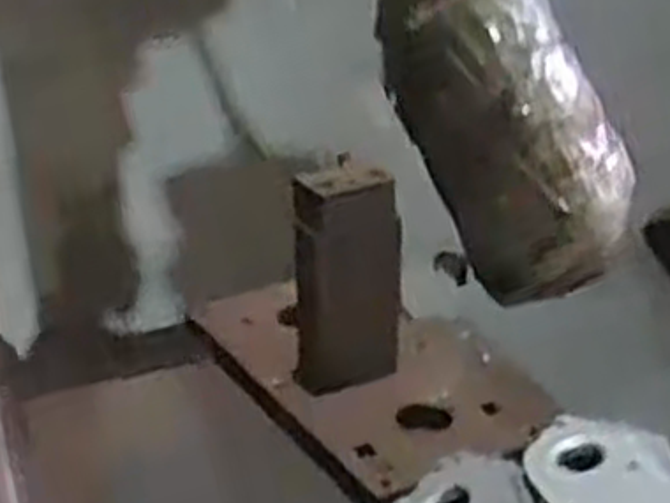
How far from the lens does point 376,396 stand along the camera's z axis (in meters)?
0.909

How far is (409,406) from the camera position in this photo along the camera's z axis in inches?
35.09

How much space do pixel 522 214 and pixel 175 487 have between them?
23.70 inches

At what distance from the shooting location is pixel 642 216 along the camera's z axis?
5.695 feet

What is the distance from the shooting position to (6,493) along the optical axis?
0.298 meters

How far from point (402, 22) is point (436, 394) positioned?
647 mm

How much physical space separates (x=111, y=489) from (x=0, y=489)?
578 mm

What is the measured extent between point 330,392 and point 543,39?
642 mm

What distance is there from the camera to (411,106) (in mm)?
299

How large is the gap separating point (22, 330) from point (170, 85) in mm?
301

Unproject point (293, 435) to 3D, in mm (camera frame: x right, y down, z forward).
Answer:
(-29, 127, 879)

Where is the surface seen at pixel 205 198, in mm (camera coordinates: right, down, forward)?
(-140, -57, 1357)

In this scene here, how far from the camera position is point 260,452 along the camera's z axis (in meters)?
0.870

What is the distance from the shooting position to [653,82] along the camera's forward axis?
5.371 feet

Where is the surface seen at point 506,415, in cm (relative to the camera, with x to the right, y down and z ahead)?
(11.9, 11.4, 89.1)

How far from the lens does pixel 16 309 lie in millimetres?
1303

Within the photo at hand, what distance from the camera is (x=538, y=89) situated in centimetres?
28.9
